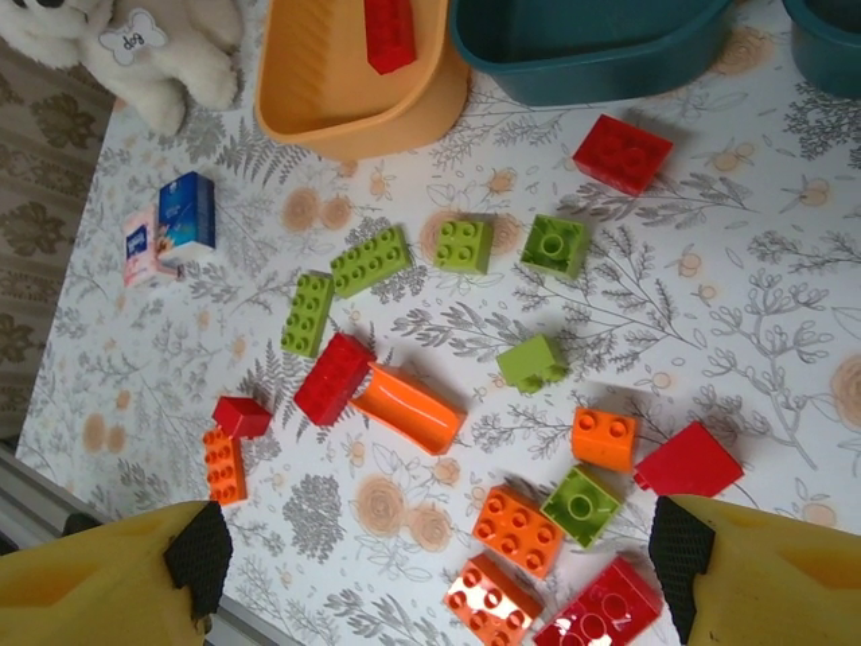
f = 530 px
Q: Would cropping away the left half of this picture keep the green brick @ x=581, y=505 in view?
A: Yes
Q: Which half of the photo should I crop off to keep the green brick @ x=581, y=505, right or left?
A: Left
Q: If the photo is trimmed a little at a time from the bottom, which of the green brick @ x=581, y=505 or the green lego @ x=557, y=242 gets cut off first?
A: The green brick
